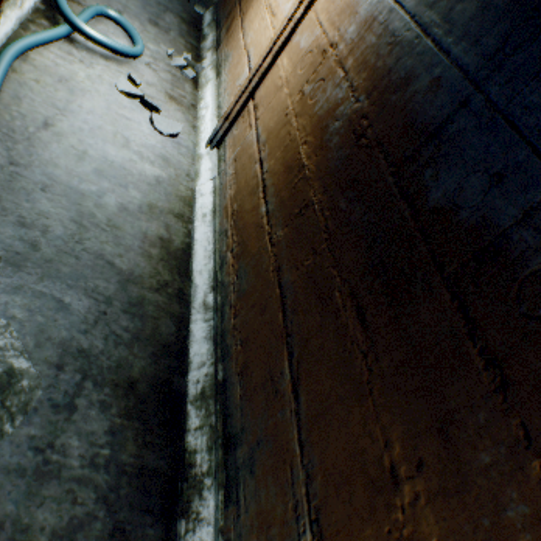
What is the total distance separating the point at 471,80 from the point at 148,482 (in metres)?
1.74

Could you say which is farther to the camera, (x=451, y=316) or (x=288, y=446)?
(x=288, y=446)

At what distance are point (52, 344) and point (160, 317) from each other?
0.59 meters

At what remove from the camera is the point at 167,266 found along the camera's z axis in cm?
268

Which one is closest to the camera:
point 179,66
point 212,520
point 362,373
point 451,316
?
point 451,316

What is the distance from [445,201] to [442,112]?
0.34m

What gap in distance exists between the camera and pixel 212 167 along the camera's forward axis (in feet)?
11.2

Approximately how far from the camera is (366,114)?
1993 mm

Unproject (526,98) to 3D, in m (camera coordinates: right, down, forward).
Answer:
(0.63, -0.44, 1.35)

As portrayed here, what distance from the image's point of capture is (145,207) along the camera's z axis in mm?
2907

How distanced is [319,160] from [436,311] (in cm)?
104

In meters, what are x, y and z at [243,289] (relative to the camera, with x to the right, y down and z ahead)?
(-0.14, 0.09, 2.32)

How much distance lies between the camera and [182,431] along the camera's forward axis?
2062 mm

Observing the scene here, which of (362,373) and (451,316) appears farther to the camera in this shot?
(362,373)

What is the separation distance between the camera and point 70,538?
5.08 ft

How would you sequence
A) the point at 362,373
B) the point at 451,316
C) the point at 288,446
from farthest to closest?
the point at 288,446, the point at 362,373, the point at 451,316

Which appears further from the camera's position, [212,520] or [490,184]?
[212,520]

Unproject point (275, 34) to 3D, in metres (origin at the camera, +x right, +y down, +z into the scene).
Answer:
(0.01, -1.52, 3.22)

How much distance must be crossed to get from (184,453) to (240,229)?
46.0 inches

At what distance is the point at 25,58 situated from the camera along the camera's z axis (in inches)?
125

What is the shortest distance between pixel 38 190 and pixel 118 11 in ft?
10.2

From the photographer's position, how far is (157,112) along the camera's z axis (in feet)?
12.3

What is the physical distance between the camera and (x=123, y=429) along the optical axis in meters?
1.90
